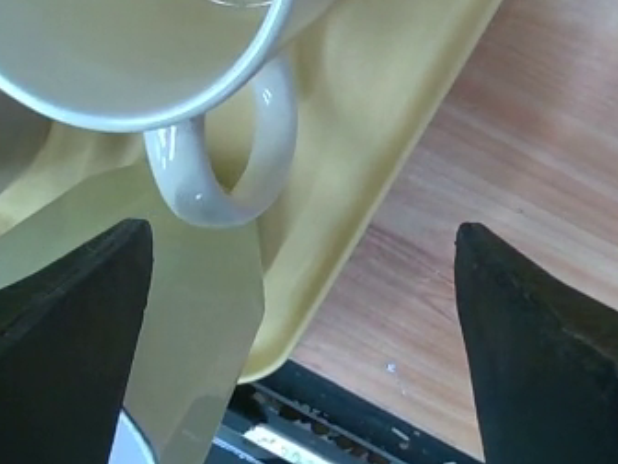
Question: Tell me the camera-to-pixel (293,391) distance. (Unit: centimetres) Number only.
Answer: 29.2

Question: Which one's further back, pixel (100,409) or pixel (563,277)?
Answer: pixel (563,277)

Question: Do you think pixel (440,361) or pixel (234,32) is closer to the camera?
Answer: pixel (234,32)

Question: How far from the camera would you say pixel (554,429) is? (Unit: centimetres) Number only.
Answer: 8.7

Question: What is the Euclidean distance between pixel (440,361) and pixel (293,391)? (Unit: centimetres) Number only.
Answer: 6.2

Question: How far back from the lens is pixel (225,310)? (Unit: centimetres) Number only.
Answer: 20.3

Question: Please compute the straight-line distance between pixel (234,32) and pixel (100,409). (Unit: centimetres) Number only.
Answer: 12.6

